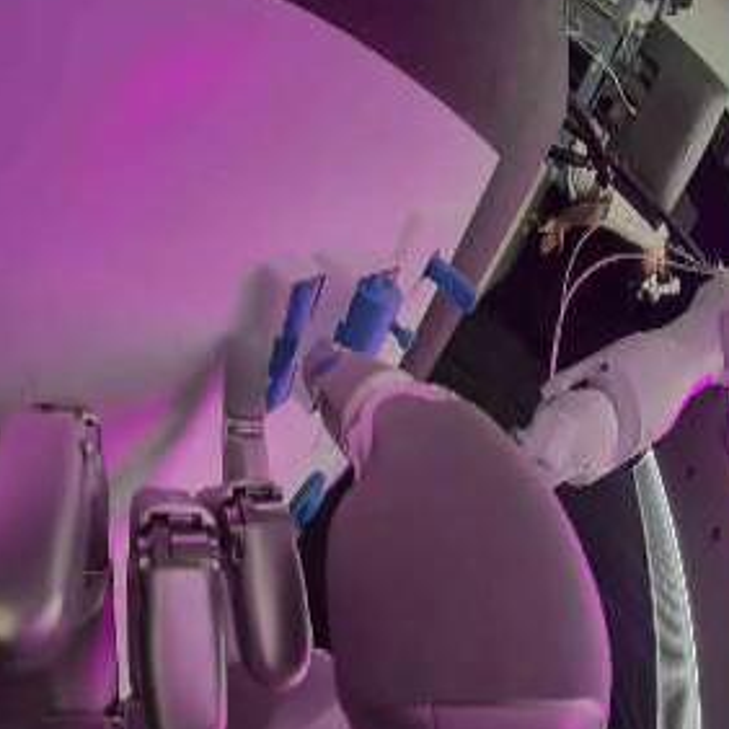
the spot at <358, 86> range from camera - 4.3 inches
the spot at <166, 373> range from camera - 3.9 inches
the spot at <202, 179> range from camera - 3.1 inches
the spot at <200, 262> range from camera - 3.6 inches
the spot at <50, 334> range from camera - 2.3 inches
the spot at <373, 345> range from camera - 6.4 inches
